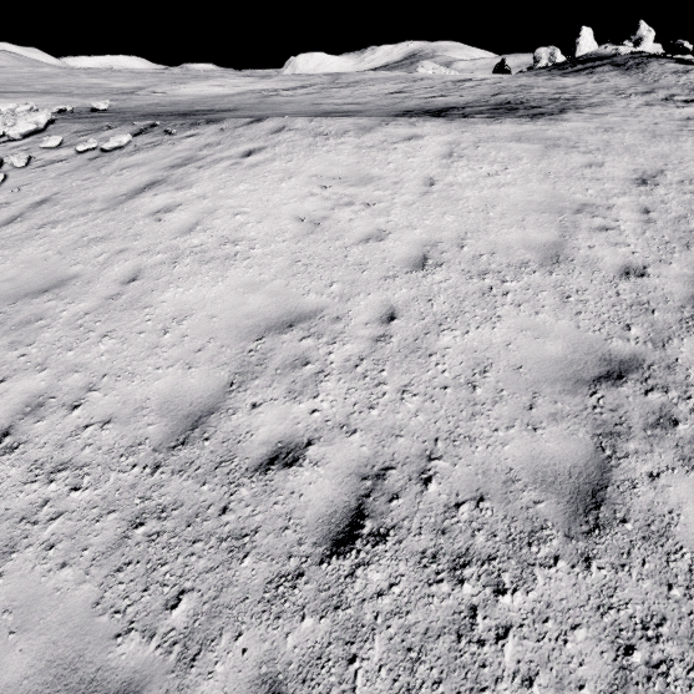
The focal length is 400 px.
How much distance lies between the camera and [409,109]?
15.4 metres

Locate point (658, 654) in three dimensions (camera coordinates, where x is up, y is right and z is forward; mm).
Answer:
(-2182, 2213, 2706)

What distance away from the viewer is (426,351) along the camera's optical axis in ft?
16.4

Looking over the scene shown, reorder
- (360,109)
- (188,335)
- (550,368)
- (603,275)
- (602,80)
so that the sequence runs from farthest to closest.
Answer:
(602,80) → (360,109) → (603,275) → (188,335) → (550,368)

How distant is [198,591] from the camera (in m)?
3.35

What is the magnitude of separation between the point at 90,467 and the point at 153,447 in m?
0.64

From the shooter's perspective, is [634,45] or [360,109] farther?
[634,45]

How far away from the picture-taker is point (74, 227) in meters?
7.79

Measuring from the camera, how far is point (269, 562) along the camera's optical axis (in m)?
3.45

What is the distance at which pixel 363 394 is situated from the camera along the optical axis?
15.3ft

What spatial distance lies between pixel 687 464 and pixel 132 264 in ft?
25.7

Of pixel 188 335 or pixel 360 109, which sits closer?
pixel 188 335

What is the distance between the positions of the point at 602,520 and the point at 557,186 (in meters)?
6.94

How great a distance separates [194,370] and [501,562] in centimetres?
396

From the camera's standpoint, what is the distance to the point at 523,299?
219 inches

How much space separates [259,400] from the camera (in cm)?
471

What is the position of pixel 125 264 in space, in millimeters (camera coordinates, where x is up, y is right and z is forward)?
(1346, -3612, 6735)

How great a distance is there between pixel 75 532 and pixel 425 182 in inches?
313

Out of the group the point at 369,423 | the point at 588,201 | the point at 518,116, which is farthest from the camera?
the point at 518,116

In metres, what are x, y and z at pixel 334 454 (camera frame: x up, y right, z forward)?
(-1.11, -0.12, 4.15)

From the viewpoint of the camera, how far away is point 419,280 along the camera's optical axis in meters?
6.00

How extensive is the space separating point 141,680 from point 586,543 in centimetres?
361
